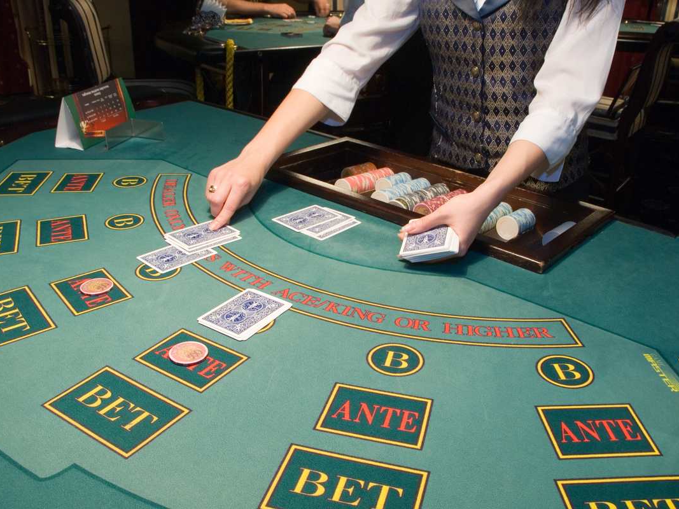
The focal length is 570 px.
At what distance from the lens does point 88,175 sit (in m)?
1.57

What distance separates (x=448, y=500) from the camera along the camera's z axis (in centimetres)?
65

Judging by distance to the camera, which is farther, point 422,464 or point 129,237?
point 129,237

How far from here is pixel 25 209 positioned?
1367 millimetres

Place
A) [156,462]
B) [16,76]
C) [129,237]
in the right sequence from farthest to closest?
[16,76], [129,237], [156,462]

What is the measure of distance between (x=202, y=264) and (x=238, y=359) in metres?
0.33

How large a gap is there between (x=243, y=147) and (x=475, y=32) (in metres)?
0.78

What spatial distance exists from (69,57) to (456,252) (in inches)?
190

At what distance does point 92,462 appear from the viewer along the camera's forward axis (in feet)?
2.28

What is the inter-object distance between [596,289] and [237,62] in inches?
99.3

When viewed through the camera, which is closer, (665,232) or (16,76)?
(665,232)

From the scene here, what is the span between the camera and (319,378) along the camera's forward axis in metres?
0.84

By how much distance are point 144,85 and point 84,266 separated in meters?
1.72

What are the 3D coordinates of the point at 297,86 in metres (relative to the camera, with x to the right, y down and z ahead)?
(-0.11, -0.46, 1.55)

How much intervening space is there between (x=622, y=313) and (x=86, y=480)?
0.90 meters

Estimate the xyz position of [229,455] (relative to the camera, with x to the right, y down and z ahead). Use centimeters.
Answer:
(-14, 25, 71)

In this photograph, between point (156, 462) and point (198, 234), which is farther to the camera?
point (198, 234)

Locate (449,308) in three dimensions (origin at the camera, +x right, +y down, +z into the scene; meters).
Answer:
(0.20, 0.10, 1.02)

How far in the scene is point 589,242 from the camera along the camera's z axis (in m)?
1.27

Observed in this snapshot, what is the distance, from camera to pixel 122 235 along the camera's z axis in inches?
49.5

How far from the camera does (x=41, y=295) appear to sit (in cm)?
103

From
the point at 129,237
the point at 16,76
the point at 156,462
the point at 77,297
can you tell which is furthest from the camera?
the point at 16,76

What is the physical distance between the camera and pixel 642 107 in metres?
2.72
